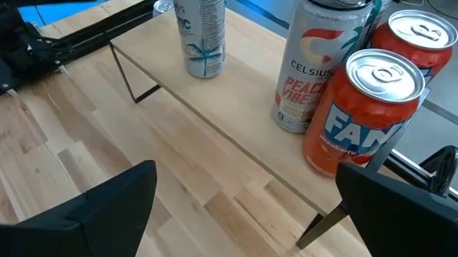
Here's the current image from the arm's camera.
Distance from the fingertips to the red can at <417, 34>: 199mm.
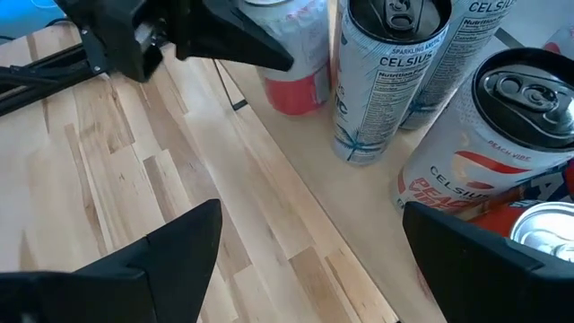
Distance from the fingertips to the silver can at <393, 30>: 103mm.
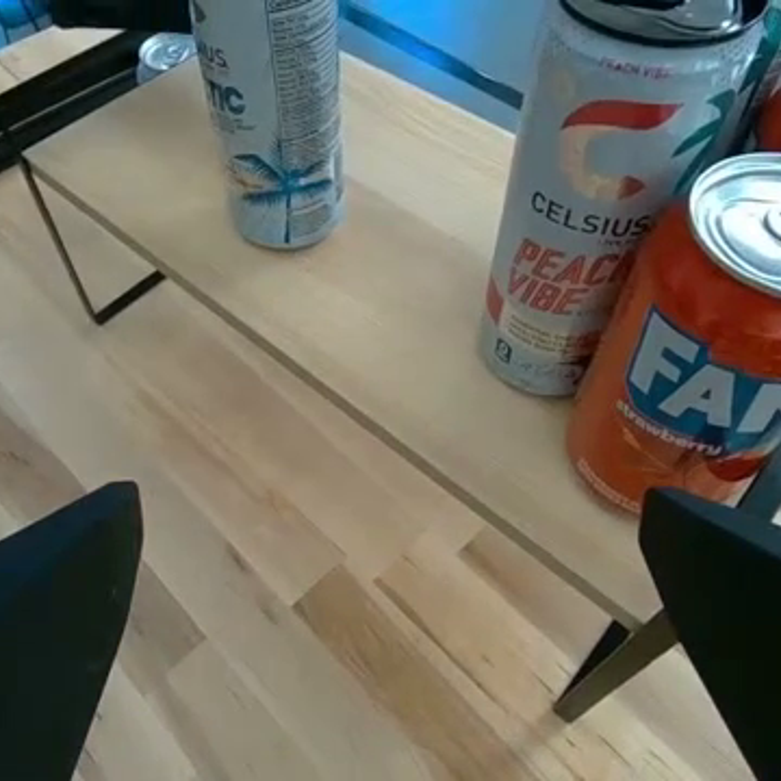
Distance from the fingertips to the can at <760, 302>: 116mm.
